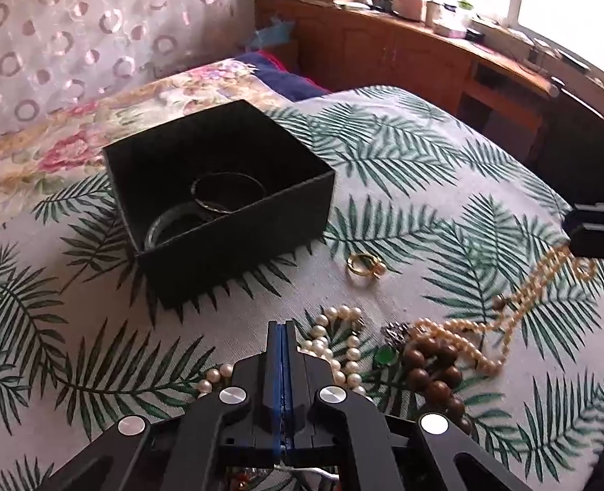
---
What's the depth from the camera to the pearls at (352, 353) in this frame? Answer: 17.6 centimeters
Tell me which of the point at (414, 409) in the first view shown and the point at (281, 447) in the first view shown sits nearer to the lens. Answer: the point at (281, 447) in the first view shown
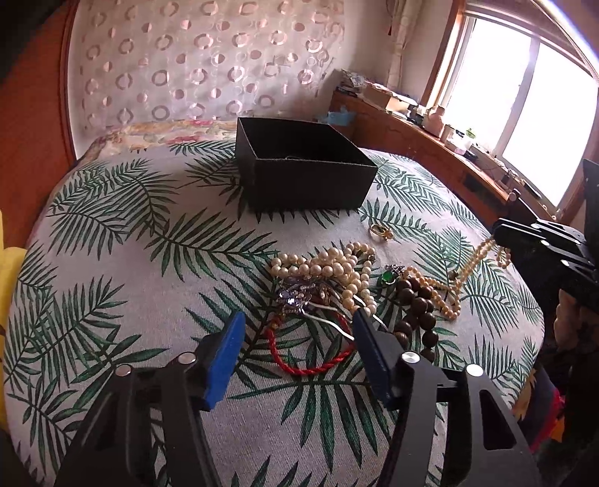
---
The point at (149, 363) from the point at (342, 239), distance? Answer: 18.9 centimeters
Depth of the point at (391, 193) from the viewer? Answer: 31.0 centimeters
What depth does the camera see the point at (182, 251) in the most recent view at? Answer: 16.7 centimeters
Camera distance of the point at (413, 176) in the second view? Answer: 39.3 centimeters
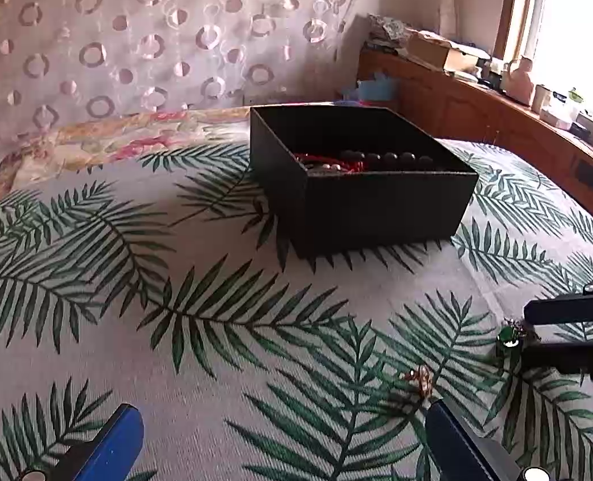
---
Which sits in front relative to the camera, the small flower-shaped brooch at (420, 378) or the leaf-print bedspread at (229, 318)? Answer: the small flower-shaped brooch
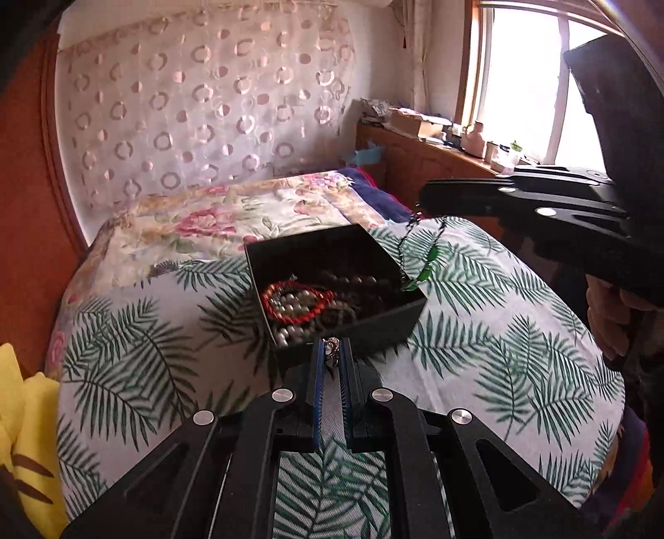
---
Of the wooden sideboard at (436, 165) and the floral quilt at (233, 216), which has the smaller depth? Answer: the floral quilt
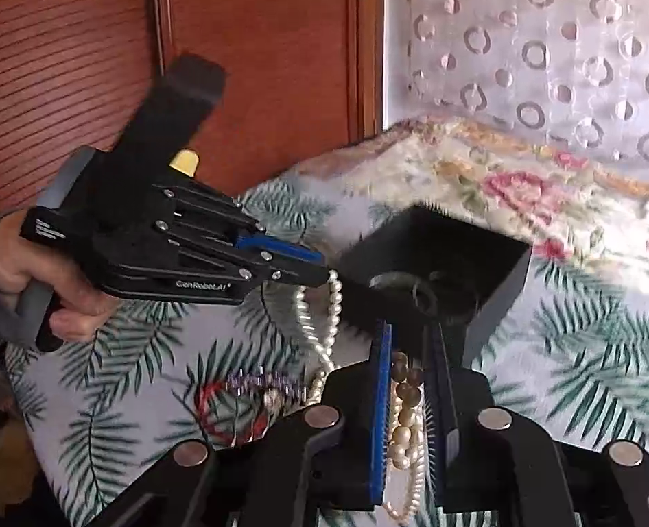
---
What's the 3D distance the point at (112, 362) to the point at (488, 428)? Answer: 36.7 centimeters
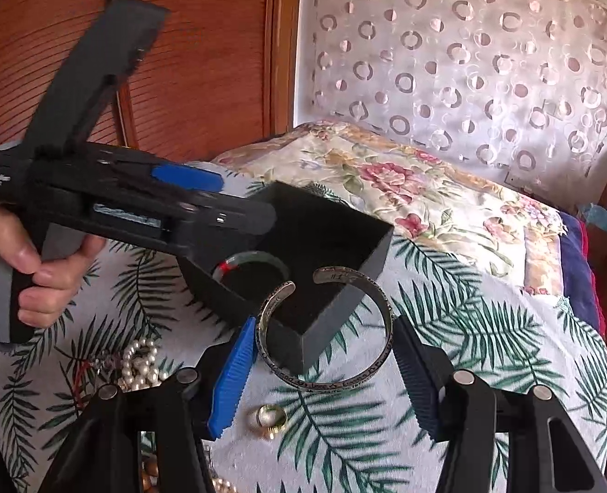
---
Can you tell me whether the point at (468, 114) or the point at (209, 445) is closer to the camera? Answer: the point at (209, 445)
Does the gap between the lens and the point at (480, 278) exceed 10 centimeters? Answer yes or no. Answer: yes
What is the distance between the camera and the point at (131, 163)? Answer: 15.4 centimeters
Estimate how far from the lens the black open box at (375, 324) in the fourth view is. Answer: 18.8 centimeters
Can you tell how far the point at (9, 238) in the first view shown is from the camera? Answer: 21.8 centimeters
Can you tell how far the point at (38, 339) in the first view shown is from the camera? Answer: 16.3 centimeters
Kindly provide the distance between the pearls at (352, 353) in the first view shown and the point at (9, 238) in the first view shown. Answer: 32.3 centimeters
